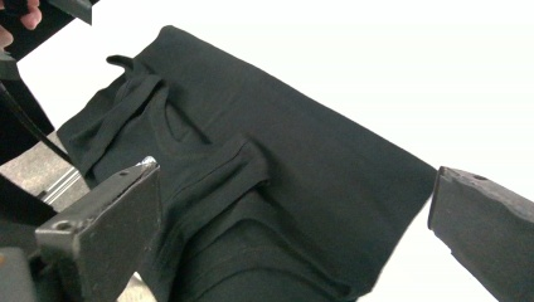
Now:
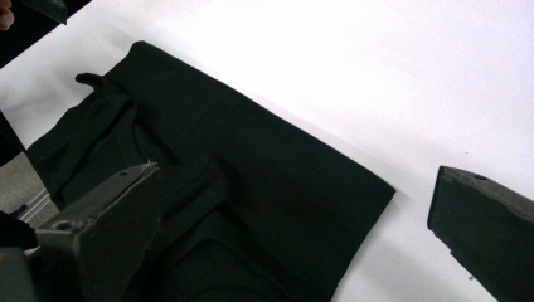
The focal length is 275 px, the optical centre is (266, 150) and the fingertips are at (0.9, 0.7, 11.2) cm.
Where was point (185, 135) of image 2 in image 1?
[217, 116]
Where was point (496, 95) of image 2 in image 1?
out of view
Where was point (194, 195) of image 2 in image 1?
[230, 175]
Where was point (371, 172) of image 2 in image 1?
[416, 157]
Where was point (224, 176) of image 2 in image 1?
[262, 156]
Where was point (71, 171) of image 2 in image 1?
[103, 150]
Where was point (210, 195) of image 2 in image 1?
[247, 175]
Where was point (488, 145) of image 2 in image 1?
out of view
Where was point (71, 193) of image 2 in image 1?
[103, 171]
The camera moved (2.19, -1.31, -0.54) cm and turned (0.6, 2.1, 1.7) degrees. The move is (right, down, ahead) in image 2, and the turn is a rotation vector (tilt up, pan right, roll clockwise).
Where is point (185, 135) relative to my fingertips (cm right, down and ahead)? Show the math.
Match in image 1: (217, 116)
Lens distortion: small
Without the rotation = (217, 116) rotated by (-0.6, -2.1, -1.7) degrees = (206, 120)
Disparity in x = 206 - 185 = 21 px
Pixels from centre = 206 - 266 = -60 px
Depth = (focal length * move right - pixels from centre * move ahead) / disparity = (275 * 2.19 - (-60) * (-0.54)) / 21 = (602.25 - 32.4) / 21 = 569.85 / 21 = 27.1 cm
Right of the camera = (x - centre x) * depth / focal length = (185 - 266) * 27.1 / 275 = -8.0 cm
Down from the camera = (y - centre y) * depth / focal length = (135 - 150) * 27.1 / 275 = -1.5 cm
Offset = (right, down, depth) - fingertips = (-8.0, -1.5, 27.1) - (0.9, 0.7, 11.2) = (-8.9, -2.2, 15.9) cm
Is that point where the fingertips would close? no
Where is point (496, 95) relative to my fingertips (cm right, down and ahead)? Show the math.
Match in image 1: out of view, so can't triangulate
Depth by eye: about 21.4 cm
Right of the camera: about 18.1 cm
Down from the camera: about -4.4 cm
Offset = (right, down, depth) - fingertips = (18.1, -4.4, 21.4) - (0.9, 0.7, 11.2) = (17.2, -5.1, 10.2) cm
Is that point where the fingertips would close? no
